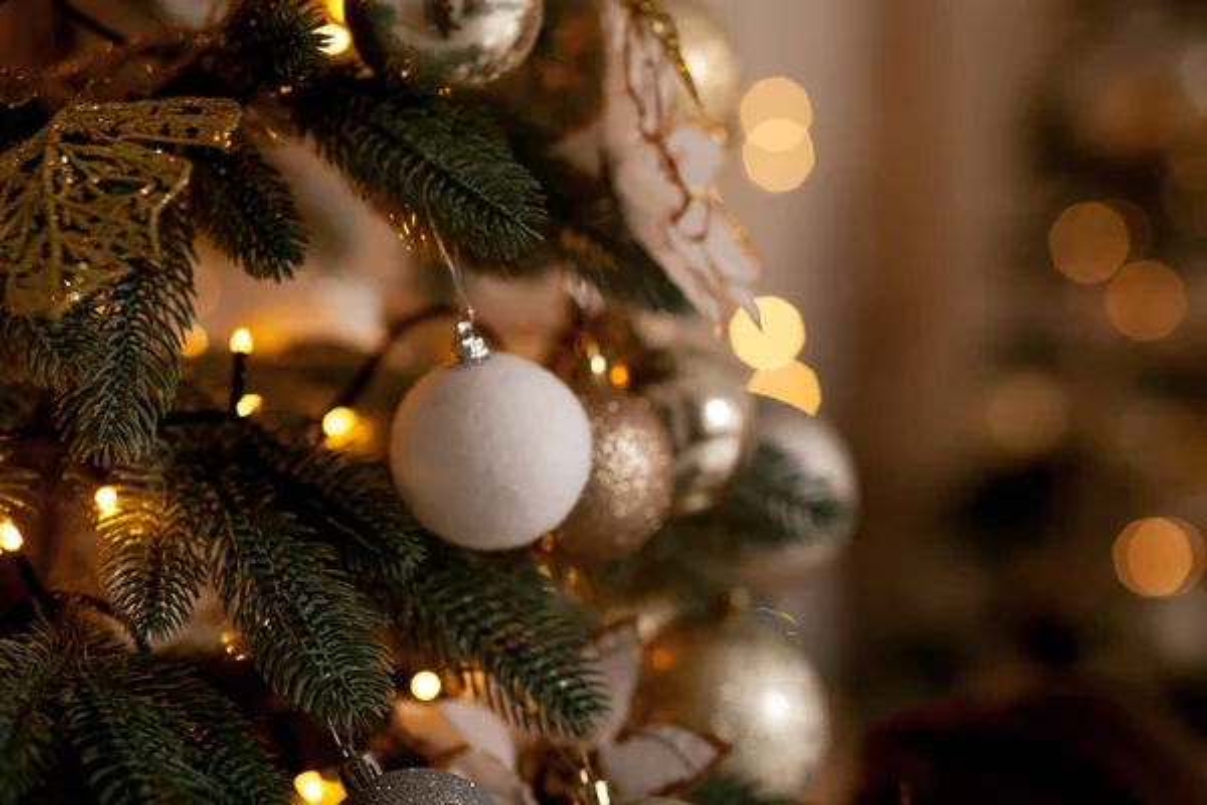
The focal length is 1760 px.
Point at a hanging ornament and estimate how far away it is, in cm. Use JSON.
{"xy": [489, 449], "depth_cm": 52.1}
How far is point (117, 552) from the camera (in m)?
0.503
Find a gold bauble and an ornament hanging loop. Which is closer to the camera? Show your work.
Gold bauble: pixel (741, 697), depth ≈ 65.5 cm
Ornament hanging loop: pixel (465, 323), depth ≈ 54.7 cm
Depths: 54.7 < 65.5
Answer: ornament hanging loop
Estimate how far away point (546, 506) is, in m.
0.531
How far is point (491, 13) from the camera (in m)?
0.536
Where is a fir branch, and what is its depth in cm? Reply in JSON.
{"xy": [296, 610], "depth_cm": 49.5}
